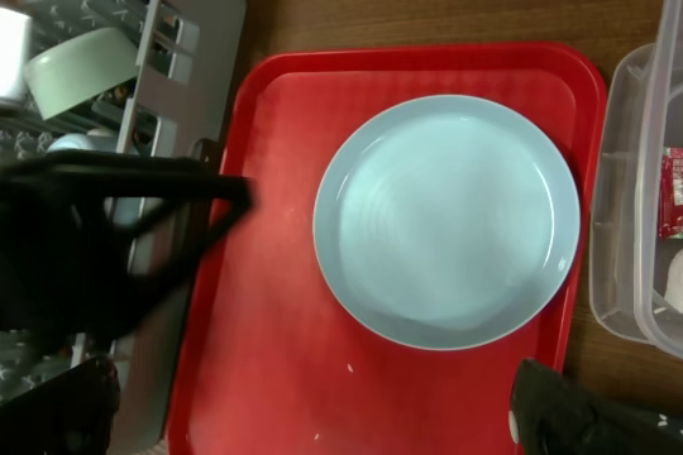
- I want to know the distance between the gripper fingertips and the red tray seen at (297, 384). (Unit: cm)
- 26.5 centimeters.
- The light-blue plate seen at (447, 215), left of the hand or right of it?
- Right.
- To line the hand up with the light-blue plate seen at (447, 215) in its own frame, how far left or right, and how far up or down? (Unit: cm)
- 9.7 centimeters right, 4.9 centimeters down.
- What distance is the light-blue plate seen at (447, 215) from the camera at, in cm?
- 30.7 centimeters.
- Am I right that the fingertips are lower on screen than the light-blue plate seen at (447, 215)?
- Yes.
